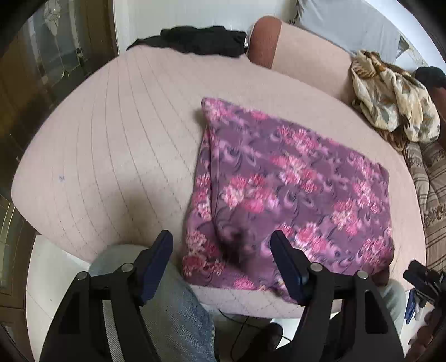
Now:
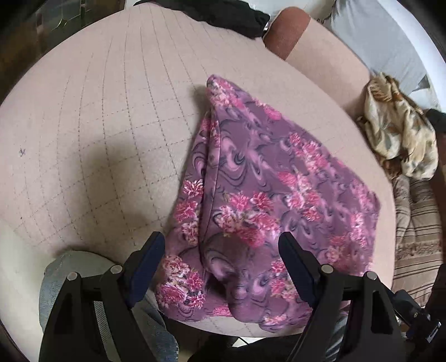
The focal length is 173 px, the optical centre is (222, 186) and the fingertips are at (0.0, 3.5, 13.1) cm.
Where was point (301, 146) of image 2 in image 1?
[290, 135]
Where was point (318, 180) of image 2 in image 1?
[312, 159]
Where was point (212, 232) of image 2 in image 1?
[220, 207]
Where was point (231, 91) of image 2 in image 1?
[221, 106]
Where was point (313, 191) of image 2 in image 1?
[307, 168]
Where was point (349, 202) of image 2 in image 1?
[349, 172]
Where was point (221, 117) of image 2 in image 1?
[215, 127]
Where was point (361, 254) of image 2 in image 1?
[375, 220]
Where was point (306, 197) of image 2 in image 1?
[301, 174]
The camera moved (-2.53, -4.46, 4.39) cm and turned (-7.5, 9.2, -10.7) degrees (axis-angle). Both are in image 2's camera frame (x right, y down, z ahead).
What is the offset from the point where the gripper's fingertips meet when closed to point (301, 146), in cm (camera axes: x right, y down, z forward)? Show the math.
Match in image 1: (290, 135)
Lens distortion: small
With the camera's turn undone = (290, 135) rotated by (7.5, -9.2, 10.7) degrees = (272, 124)
Shift in x = 272 - 301 = -29 px
Pixels from centre = 272 - 222 = 50 px
Depth = (focal length · move right - pixels from centre · move ahead) / shift = (173 · (-2.53) - 50 · 4.39) / (-29) = (-437.69 - 219.5) / (-29) = -657.19 / (-29) = 22.7 cm
Right of the camera ≈ 11.5 cm
Down from the camera ≈ -5.8 cm
From the fingertips = (right, down, depth) - fingertips = (11.5, -5.8, 22.7) - (0.0, 3.5, 13.1) = (11.5, -9.3, 9.6) cm
Between the fingers? no
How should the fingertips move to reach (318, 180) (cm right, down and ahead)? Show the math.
Match in image 1: (312, 159)
Lens distortion: large, but it mostly cancels out here
With the camera's turn undone = (312, 159) rotated by (7.5, -9.2, 10.7) degrees = (286, 152)
Shift in x = 286 - 318 = -32 px
Pixels from centre = 286 - 222 = 64 px
Depth = (focal length · move right - pixels from centre · move ahead) / shift = (173 · (-2.53) - 64 · 4.39) / (-32) = (-437.69 - 280.96) / (-32) = -718.65 / (-32) = 22.5 cm
Right of the camera ≈ 14.1 cm
Down from the camera ≈ -0.9 cm
From the fingertips = (right, down, depth) - fingertips = (14.1, -0.9, 22.5) - (0.0, 3.5, 13.1) = (14.1, -4.4, 9.4) cm
Between the fingers? no
